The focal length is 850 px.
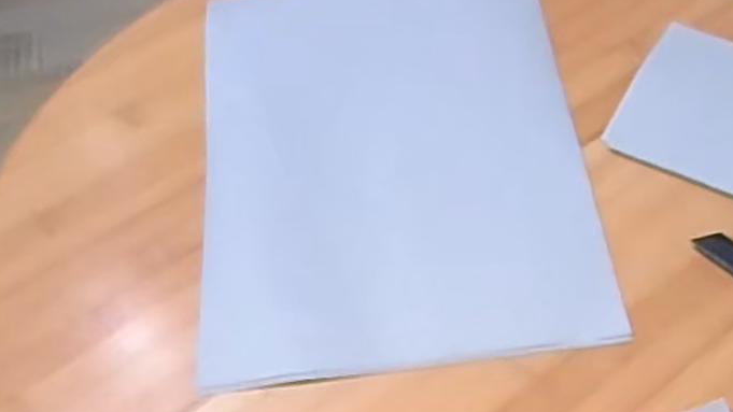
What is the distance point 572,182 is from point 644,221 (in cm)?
4.9

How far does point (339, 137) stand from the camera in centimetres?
55.0

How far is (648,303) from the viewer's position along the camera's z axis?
0.46m

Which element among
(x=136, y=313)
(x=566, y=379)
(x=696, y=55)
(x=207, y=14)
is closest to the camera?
(x=566, y=379)

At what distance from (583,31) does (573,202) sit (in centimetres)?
13.6

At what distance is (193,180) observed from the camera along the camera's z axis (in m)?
0.54

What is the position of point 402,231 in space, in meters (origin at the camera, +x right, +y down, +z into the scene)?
(0.022, 0.016, 0.513)

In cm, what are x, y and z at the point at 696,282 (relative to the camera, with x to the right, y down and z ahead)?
(18.4, 4.3, 46.3)

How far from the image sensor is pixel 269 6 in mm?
611

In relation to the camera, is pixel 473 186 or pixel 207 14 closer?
pixel 473 186

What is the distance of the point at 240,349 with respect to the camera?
1.551ft

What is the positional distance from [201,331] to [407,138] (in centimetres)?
17.8

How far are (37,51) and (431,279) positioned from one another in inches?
41.86

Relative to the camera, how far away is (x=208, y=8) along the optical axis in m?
0.61

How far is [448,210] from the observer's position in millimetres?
515

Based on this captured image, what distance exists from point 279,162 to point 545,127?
16.9 centimetres

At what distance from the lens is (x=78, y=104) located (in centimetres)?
58.1

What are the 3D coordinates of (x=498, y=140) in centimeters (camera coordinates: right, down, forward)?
(8.4, -4.1, 53.7)

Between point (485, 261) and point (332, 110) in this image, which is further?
point (332, 110)

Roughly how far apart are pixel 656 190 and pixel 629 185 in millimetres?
16

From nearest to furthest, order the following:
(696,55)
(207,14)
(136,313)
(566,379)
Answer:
(566,379), (136,313), (696,55), (207,14)

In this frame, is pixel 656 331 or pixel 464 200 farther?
pixel 464 200

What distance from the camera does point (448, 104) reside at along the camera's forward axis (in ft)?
1.83
